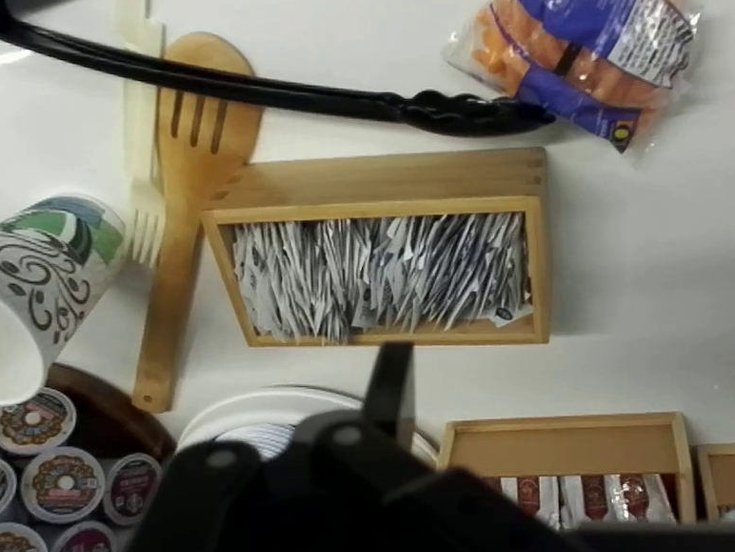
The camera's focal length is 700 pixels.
Which is nearer in depth, the spatula at x=181, y=216 or the box at x=396, y=174?

the box

Is the spot at x=253, y=333 less than 91 centimeters from the camera?

yes

Let me know the depth of the spot at x=74, y=127.

44.0 centimeters

Checking: how far is the spot at x=53, y=324 from my camera right now?

39.8 centimeters

